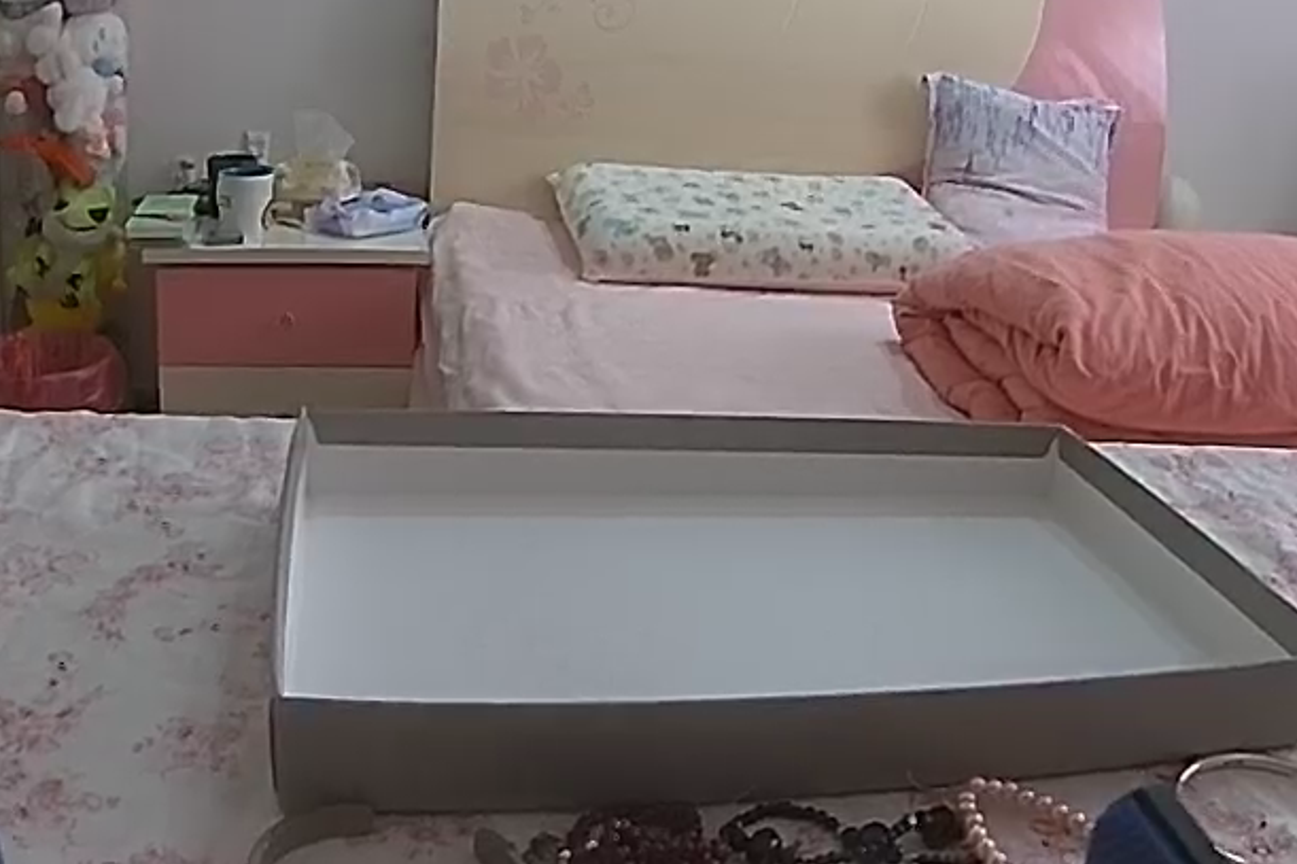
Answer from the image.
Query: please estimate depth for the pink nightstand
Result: About 83.6 inches
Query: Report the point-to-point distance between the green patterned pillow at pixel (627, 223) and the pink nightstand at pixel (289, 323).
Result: About 22.7 inches
